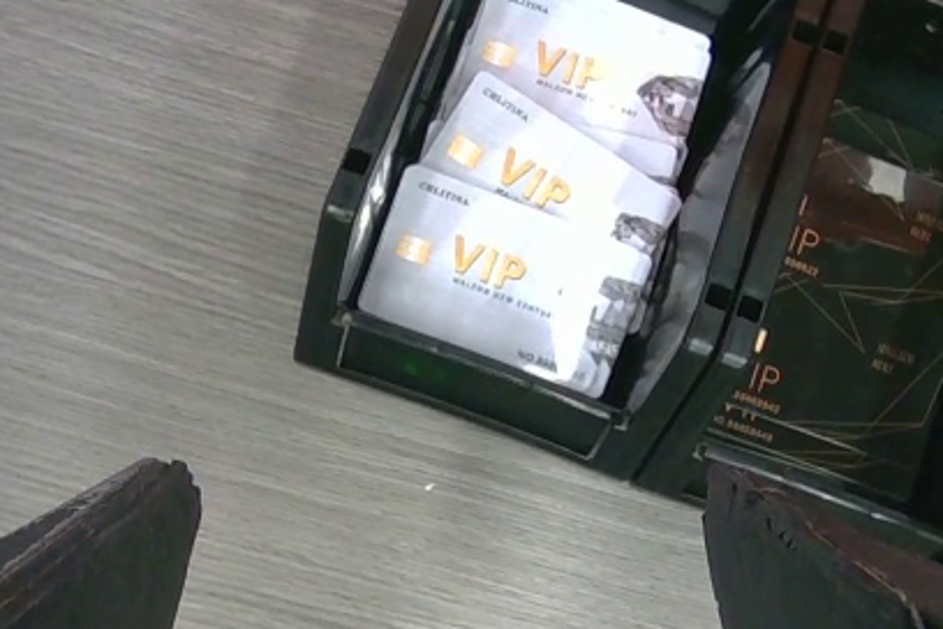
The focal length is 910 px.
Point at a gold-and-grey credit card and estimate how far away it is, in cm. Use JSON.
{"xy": [507, 146], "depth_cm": 31.5}
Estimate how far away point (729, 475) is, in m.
0.139
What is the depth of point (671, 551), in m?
0.331
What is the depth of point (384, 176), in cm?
28.4
